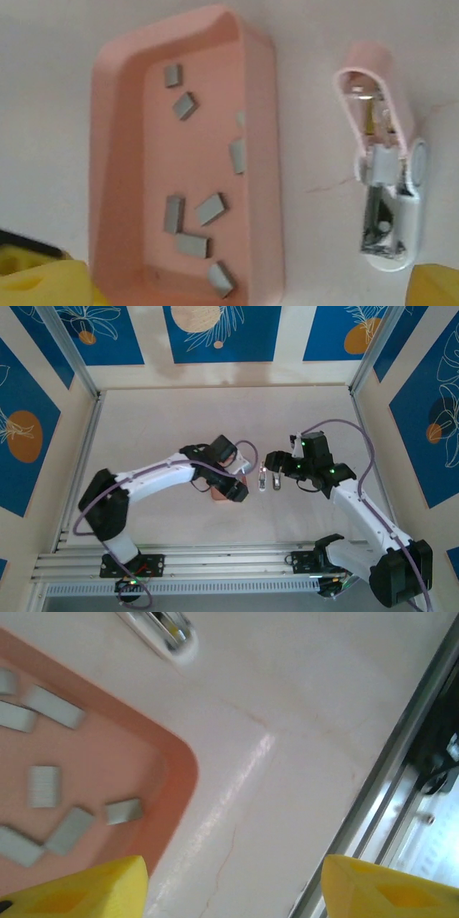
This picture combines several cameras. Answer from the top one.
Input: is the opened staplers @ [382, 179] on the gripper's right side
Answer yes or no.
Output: yes
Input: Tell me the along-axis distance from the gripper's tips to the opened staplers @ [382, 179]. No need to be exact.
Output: 0.11 metres
